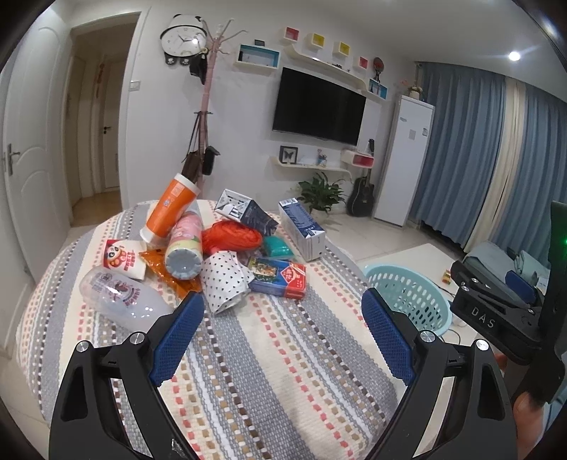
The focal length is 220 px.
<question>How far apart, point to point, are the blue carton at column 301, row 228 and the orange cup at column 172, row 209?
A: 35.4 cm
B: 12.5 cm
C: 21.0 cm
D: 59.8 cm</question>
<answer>C</answer>
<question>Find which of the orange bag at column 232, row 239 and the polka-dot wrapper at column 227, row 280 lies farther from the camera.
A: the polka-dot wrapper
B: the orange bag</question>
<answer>B</answer>
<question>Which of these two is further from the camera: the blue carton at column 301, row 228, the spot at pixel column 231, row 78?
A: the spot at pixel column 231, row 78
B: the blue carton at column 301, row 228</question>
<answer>A</answer>
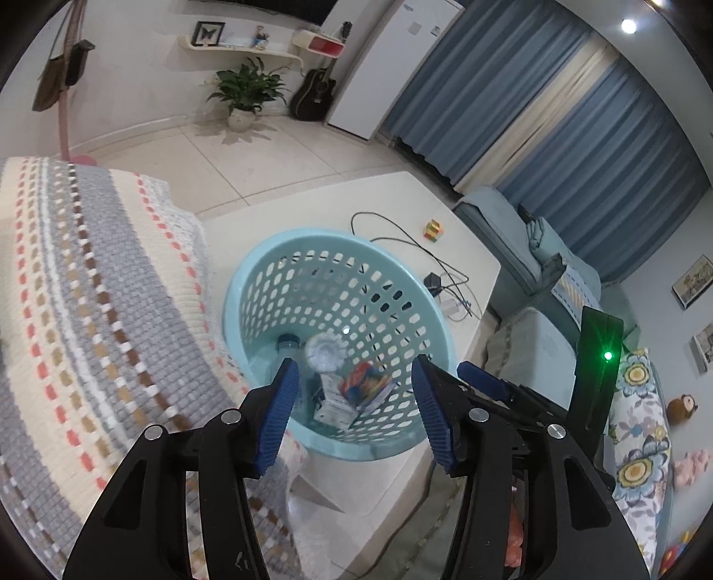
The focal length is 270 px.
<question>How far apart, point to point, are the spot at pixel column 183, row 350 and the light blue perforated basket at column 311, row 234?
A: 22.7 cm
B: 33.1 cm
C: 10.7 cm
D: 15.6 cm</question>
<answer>A</answer>
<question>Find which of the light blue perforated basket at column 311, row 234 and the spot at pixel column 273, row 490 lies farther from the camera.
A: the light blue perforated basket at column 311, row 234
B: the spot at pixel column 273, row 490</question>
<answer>A</answer>
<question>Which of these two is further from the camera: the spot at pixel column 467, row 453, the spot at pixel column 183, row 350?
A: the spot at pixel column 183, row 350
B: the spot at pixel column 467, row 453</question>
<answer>A</answer>
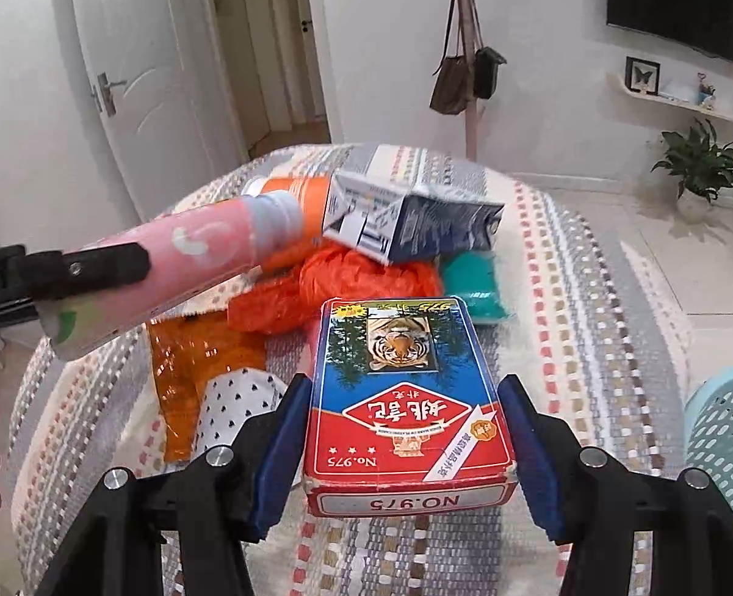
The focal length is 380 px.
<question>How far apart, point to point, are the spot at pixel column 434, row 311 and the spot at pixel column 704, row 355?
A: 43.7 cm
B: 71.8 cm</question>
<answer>B</answer>
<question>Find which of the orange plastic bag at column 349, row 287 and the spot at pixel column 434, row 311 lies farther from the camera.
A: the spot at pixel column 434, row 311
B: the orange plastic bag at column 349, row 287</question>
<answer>B</answer>
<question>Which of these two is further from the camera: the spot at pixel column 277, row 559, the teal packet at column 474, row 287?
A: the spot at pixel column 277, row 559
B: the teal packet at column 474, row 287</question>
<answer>B</answer>
